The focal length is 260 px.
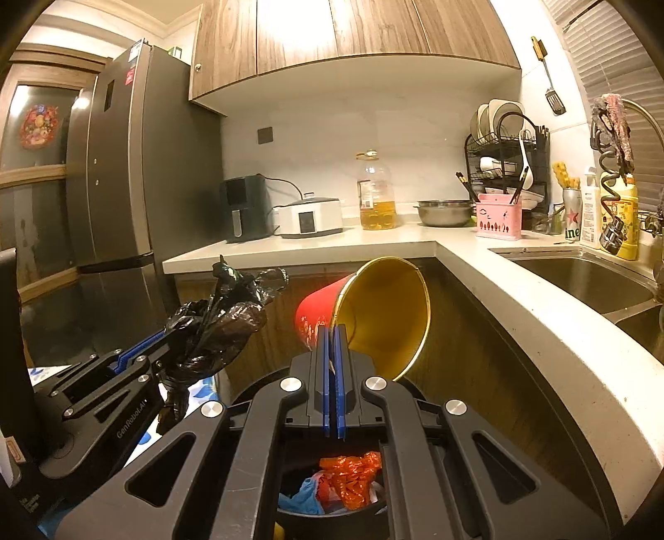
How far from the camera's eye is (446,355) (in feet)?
2.17

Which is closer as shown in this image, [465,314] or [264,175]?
[465,314]

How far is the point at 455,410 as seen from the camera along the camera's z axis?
6.5cm

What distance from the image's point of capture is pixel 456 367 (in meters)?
0.56

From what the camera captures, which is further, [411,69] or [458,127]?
[458,127]

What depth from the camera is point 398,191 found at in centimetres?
120.5

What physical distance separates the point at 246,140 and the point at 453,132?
1117mm

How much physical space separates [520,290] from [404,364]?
0.807 ft

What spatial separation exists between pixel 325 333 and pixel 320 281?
2.238 ft

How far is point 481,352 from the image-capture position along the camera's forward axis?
1.350 ft

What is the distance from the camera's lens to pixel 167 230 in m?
0.89

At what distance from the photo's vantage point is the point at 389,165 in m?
1.18

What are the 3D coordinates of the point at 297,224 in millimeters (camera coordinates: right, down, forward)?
(-127, -188, 989)

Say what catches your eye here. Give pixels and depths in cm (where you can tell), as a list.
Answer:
- red paper cup (374, 316): 16.9 cm
- black bin (332, 513)

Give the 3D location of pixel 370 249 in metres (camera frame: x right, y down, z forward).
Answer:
(0.116, -0.066, 0.726)

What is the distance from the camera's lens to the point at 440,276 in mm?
716

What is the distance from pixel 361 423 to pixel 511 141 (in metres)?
1.07

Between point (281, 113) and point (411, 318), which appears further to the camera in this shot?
point (281, 113)
